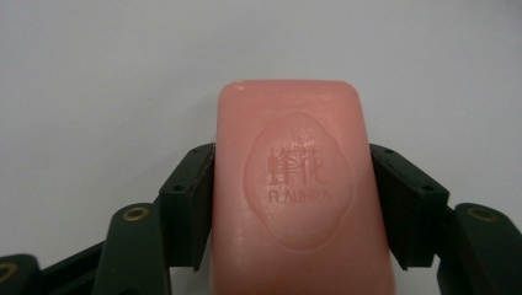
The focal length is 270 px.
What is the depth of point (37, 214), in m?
0.103
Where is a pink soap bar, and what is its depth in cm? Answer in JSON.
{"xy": [299, 243], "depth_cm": 7.1}
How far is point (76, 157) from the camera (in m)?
0.112
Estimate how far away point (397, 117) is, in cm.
12.4
